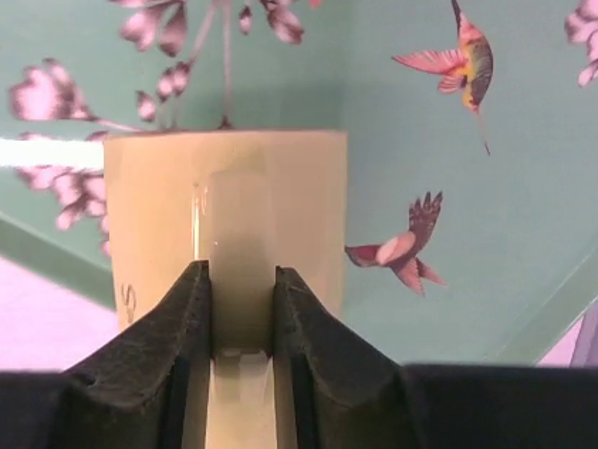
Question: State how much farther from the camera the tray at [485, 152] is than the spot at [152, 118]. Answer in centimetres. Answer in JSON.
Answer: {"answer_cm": 3.9}

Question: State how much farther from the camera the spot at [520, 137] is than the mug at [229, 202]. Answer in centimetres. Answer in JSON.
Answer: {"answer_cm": 16.0}

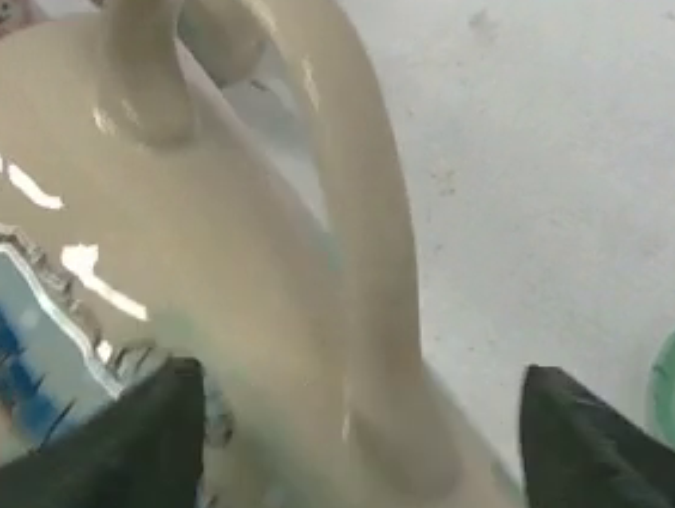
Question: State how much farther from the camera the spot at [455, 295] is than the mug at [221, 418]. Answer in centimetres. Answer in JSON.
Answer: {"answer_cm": 30.7}

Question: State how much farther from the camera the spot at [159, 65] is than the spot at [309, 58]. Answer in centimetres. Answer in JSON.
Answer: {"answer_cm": 2.7}

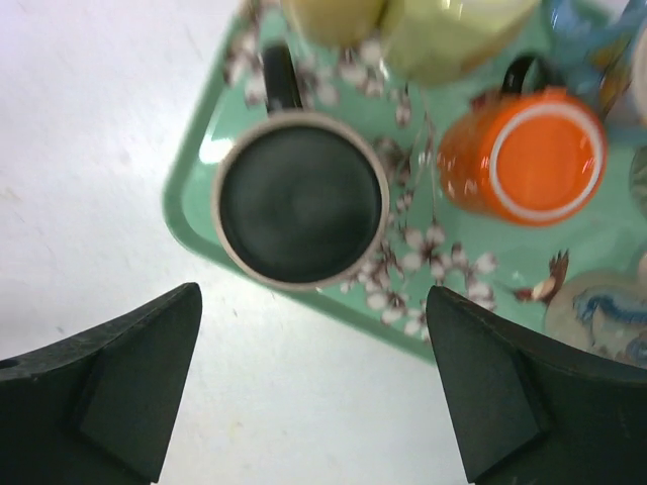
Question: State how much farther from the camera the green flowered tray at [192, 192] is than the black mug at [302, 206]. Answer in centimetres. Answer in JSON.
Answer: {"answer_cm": 11.1}

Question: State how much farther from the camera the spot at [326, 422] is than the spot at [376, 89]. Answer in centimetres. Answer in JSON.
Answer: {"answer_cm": 7.0}

